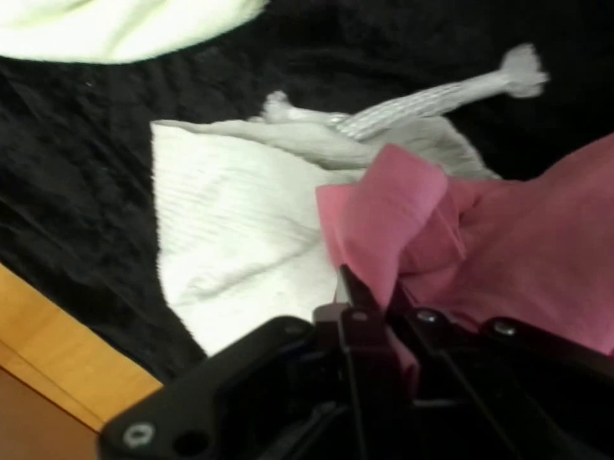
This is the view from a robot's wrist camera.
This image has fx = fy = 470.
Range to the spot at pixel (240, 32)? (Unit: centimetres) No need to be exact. 24
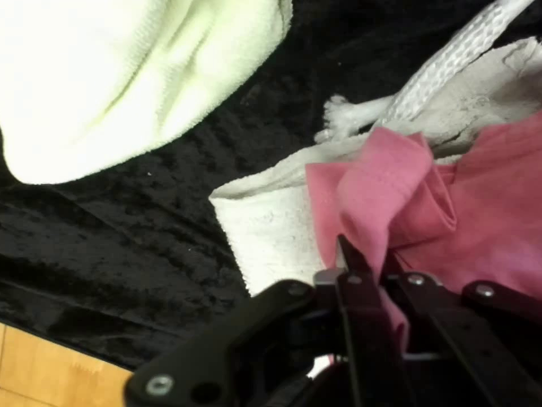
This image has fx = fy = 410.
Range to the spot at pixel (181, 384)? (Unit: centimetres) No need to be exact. 9
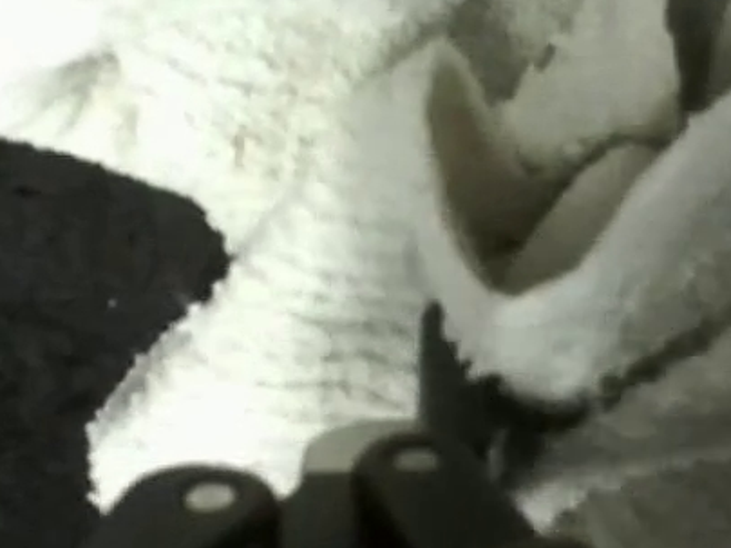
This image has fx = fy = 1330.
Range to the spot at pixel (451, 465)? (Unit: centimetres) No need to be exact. 12
